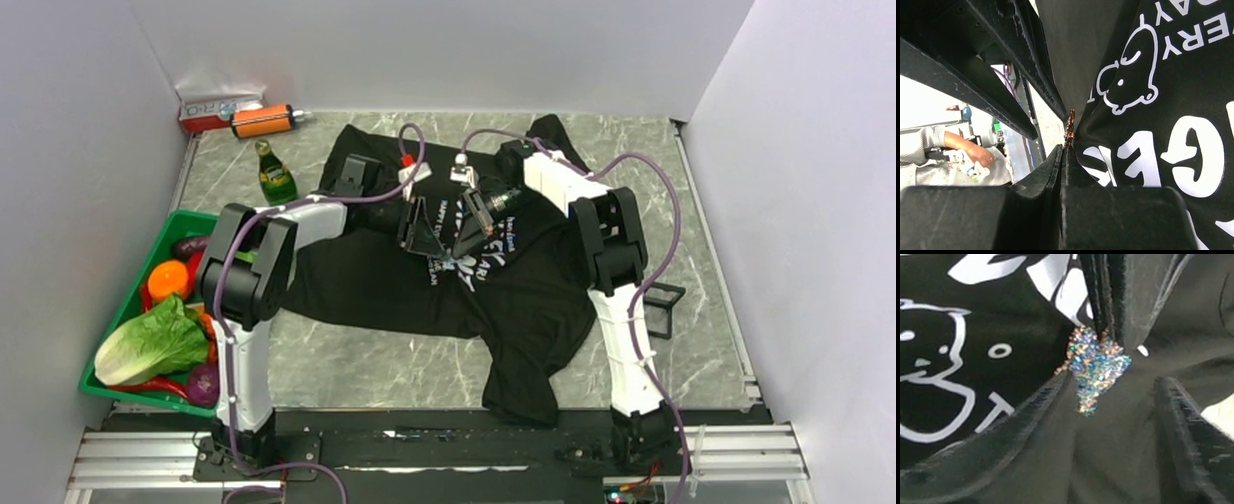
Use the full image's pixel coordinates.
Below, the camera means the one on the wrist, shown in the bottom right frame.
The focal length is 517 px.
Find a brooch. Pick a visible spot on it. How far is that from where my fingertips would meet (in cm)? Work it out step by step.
Where the fingertips would meet: pixel (1112, 387), depth ~ 14.9 cm
Brooch: pixel (1094, 363), depth ~ 15.7 cm
Forward = object depth - fingertip depth = 15.7 - 14.9 = 0.8 cm
Right of the fingertips ~ -0.6 cm
Down from the fingertips ~ -0.6 cm
Total distance = sqrt(forward**2 + right**2 + down**2) = sqrt(0.8**2 + (-0.6)**2 + (-0.6)**2) = 1.2 cm
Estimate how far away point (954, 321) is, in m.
0.164
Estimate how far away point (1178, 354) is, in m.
0.261
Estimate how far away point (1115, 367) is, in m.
0.161
